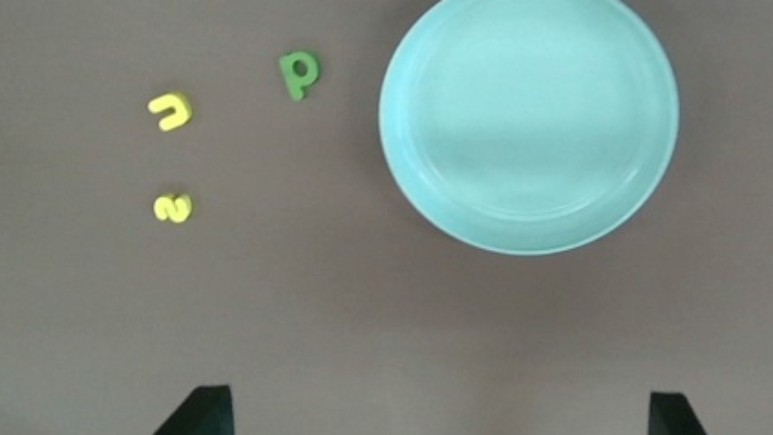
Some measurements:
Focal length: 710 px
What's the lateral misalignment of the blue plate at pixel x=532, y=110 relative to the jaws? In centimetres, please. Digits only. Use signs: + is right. 4.0
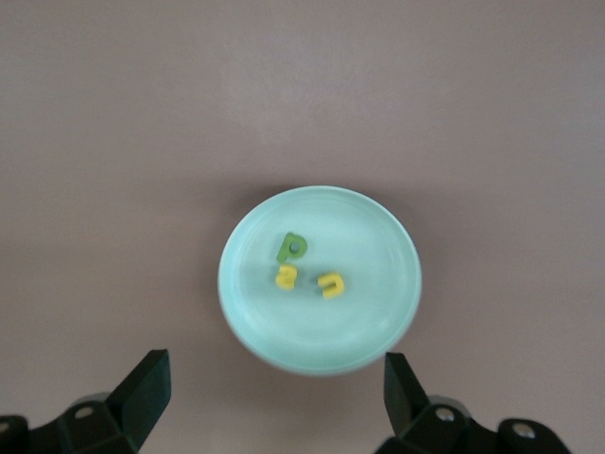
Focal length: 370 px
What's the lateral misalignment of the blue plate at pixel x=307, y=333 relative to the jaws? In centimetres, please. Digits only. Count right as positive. 1.6
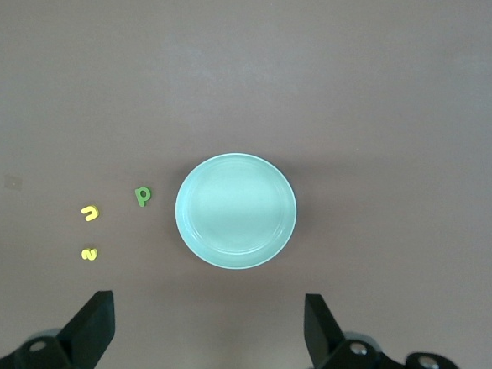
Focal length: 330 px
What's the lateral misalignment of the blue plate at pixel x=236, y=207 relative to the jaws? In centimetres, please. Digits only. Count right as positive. 1.9
